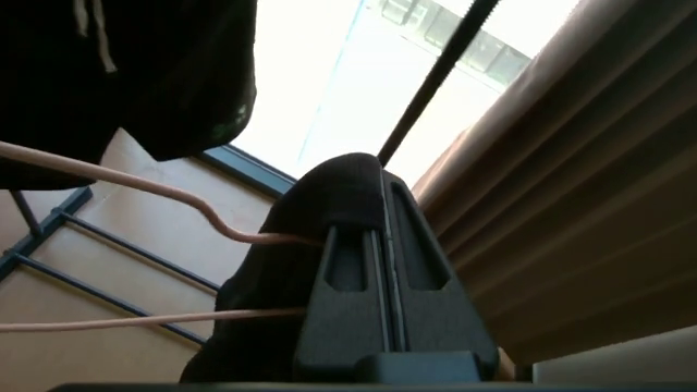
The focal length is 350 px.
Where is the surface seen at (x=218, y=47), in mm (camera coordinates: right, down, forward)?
(-204, -236, 560)

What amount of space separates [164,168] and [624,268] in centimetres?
139.0

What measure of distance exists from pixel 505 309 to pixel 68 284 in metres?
1.263

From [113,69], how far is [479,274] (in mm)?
929

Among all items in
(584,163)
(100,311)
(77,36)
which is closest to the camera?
(77,36)

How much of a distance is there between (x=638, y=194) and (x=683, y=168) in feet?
0.261

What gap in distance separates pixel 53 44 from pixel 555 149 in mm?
807

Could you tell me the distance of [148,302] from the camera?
1.019 meters

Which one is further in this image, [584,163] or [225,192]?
[225,192]

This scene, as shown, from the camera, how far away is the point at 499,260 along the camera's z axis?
2.945 feet

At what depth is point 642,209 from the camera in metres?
0.687

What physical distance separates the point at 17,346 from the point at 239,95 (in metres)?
0.863

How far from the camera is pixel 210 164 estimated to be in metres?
1.340

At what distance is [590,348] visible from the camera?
3.139 ft

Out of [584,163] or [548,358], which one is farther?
[548,358]

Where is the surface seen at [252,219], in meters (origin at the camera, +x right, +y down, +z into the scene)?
(-0.342, 0.090, 1.283)

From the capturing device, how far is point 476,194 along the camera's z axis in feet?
2.550

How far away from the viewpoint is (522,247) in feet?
2.770

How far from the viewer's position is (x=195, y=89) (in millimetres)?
600

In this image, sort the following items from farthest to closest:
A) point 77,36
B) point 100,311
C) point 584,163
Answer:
point 100,311, point 584,163, point 77,36

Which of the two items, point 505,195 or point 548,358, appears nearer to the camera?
point 505,195

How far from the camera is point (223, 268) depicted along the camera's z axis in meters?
1.145

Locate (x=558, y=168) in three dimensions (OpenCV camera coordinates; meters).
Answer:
(0.410, -0.051, 0.672)
